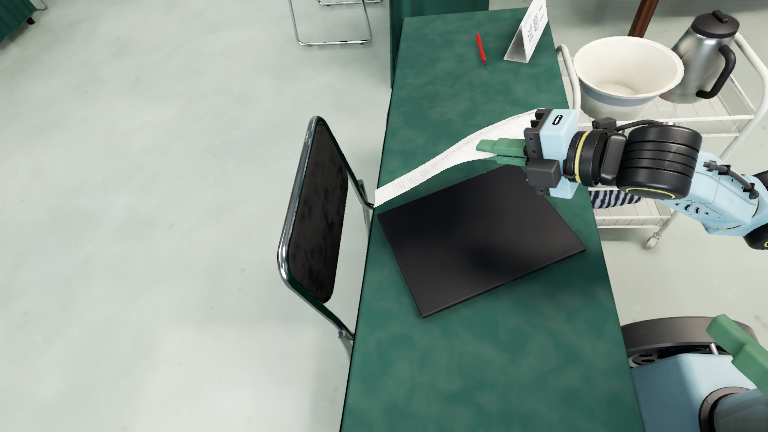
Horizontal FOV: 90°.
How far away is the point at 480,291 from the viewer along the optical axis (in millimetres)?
643

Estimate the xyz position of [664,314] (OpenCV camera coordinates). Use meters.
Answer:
(0.961, 0.337, 1.311)

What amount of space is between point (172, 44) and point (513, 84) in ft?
9.53

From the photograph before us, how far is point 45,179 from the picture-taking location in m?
2.20

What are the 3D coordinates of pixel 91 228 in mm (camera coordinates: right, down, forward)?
(-1475, 63, 1931)

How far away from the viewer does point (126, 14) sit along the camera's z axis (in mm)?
3316

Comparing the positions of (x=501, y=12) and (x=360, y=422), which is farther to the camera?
(x=501, y=12)

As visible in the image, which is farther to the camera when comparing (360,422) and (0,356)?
(0,356)

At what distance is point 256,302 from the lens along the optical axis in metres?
1.56

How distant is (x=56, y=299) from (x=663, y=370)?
229.0 cm

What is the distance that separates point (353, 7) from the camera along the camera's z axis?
9.238 ft

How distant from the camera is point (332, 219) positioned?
0.91 m

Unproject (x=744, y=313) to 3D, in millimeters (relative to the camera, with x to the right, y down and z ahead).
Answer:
(1202, 325, 1277)

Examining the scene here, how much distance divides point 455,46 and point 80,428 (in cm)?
181.4

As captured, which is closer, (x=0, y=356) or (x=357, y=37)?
(x=0, y=356)

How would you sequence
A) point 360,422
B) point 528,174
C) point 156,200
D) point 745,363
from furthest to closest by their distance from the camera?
1. point 156,200
2. point 360,422
3. point 528,174
4. point 745,363

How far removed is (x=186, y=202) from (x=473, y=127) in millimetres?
1610

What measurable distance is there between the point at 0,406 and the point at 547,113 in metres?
2.13

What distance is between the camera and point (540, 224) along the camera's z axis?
69.8cm

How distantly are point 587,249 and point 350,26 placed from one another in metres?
2.50

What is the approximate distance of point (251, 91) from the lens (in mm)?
2402

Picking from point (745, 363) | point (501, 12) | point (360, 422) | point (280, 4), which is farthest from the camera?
point (280, 4)

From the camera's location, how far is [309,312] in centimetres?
150.3
